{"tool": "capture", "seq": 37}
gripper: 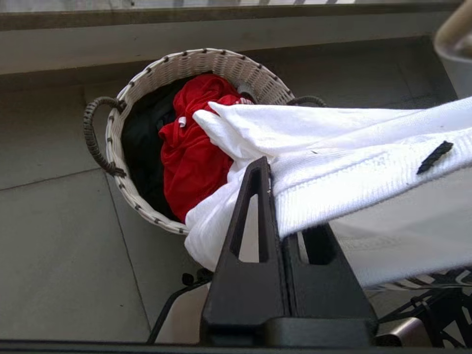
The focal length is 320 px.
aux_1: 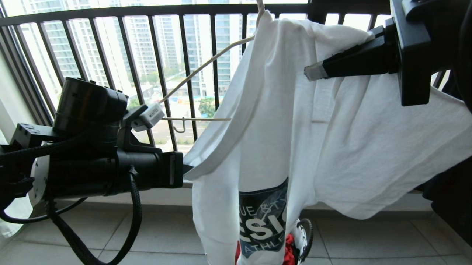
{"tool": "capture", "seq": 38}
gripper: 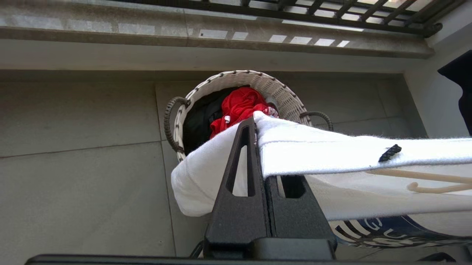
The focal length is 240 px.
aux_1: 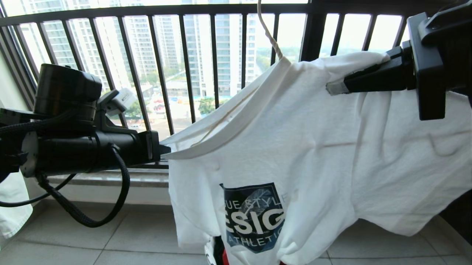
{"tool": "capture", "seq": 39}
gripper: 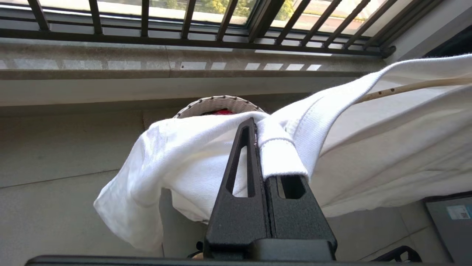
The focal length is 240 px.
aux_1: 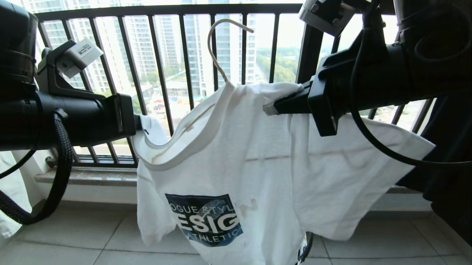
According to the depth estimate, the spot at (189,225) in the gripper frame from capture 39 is 96 centimeters from the camera.
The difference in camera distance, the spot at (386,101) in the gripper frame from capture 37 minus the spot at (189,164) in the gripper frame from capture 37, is 70 centimeters.
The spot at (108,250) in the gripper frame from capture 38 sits 76 centimeters from the camera.
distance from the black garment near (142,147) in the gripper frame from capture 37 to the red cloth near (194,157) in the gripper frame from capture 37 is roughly 11 centimeters
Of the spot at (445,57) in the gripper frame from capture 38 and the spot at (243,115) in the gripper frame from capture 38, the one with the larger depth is the spot at (445,57) in the gripper frame from capture 38.
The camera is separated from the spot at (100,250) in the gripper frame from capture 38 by 75 centimeters.
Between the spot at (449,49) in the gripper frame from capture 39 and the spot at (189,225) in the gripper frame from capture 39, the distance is 115 centimeters.
